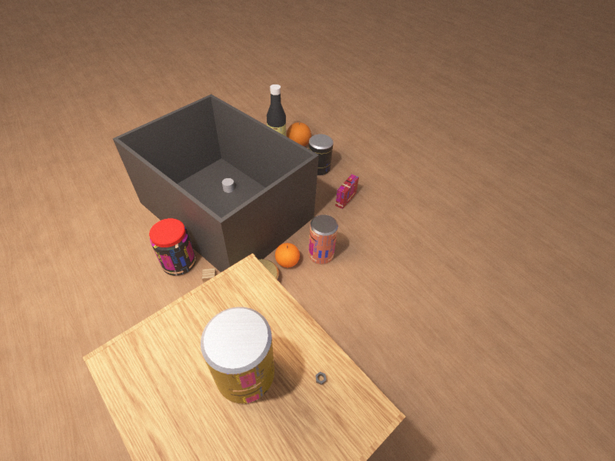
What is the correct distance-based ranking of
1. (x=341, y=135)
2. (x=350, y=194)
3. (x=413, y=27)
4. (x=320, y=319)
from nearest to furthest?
(x=320, y=319) → (x=350, y=194) → (x=341, y=135) → (x=413, y=27)

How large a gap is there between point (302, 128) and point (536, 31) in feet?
5.721

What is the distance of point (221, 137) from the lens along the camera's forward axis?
110.2 cm

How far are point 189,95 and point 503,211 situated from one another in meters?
1.211

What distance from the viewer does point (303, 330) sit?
1.645 ft

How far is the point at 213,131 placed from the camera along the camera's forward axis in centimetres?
109.3

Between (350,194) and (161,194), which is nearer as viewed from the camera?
(161,194)

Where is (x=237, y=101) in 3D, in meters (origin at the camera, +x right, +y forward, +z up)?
(-0.277, 1.421, 0.510)

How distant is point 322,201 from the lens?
3.515 ft

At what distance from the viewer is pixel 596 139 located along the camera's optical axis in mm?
1347

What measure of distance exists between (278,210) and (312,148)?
1.013 feet

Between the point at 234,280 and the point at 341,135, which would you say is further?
the point at 341,135

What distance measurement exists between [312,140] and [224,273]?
64.2 cm

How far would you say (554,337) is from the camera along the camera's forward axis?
0.816 meters

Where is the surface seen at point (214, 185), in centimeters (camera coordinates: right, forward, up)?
(-28.3, 109.4, 13.6)

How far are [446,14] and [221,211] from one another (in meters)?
1.982

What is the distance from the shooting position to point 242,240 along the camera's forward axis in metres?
0.802

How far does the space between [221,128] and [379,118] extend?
2.051 ft

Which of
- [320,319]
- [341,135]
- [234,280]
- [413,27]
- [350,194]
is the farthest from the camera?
[413,27]

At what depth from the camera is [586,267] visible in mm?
950

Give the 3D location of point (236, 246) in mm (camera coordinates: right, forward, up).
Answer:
(-157, 796, -35)

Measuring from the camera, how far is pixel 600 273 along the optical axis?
0.940m

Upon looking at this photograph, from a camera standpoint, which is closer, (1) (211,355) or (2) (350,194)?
(1) (211,355)
